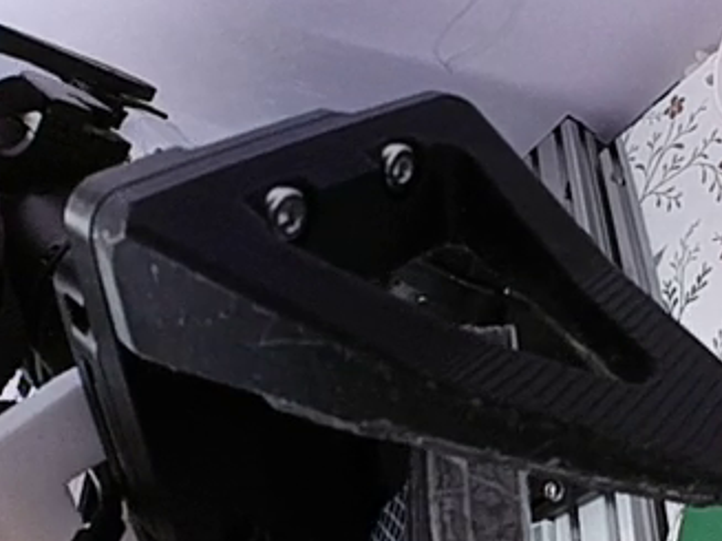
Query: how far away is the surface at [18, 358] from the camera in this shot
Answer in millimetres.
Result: The surface at [18, 358] sits about 172 millimetres away.
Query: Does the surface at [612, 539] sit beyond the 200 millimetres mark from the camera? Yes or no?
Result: yes
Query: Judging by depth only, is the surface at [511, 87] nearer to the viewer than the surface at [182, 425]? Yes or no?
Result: no
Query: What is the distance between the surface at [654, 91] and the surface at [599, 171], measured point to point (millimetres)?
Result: roughly 95 millimetres
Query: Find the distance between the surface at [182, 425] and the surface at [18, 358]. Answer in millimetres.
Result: That's roughly 85 millimetres.
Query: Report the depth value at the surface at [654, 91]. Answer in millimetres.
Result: About 552 millimetres from the camera.
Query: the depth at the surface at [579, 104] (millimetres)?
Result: Somewhere near 574 millimetres.
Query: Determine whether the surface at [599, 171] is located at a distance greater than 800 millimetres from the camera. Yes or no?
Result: no
